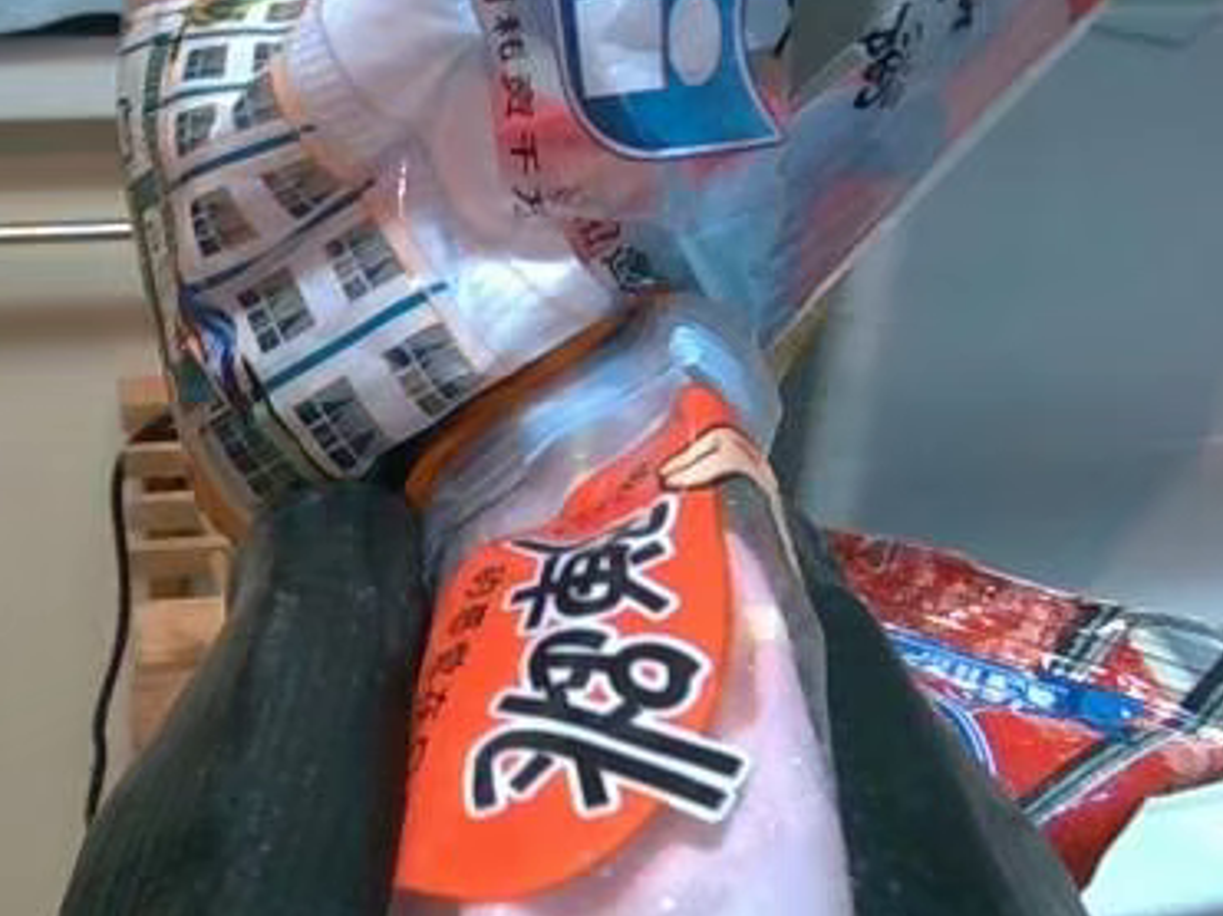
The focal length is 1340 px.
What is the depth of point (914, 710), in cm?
6.6
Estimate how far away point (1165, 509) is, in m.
0.457
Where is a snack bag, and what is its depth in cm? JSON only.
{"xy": [440, 120], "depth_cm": 8.0}
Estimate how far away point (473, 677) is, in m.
0.066
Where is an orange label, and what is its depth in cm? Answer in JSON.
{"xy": [578, 640], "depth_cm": 6.5}
